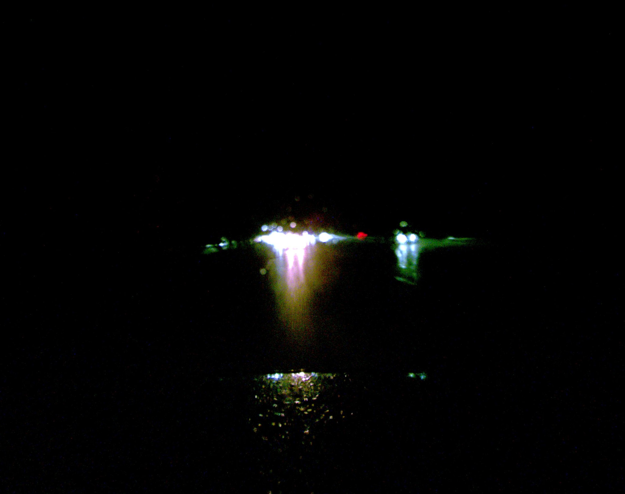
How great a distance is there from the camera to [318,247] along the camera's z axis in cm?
2908

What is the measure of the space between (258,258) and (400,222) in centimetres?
1811

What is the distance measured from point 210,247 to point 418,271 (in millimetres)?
17828

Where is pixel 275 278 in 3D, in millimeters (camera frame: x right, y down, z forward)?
(-1453, 1249, 10568)

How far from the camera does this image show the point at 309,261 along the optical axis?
15911 mm

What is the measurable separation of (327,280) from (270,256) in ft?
42.6

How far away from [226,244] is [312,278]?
23223mm

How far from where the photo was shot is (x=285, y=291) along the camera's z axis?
802 cm

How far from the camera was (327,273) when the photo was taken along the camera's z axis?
11.0 meters

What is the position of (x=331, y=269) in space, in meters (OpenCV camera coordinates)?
(0.86, 1.01, 12.13)

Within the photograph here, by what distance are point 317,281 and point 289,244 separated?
22871 mm

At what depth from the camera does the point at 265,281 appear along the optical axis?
991 centimetres

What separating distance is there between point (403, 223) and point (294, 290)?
5.56 m

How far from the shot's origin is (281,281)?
9.86 meters

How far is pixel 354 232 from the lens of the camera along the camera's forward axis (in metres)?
2.87

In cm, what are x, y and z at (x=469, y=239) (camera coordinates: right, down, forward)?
(1435, -69, 2462)

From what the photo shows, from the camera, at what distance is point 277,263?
631 inches

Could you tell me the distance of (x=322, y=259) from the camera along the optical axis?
54.4ft
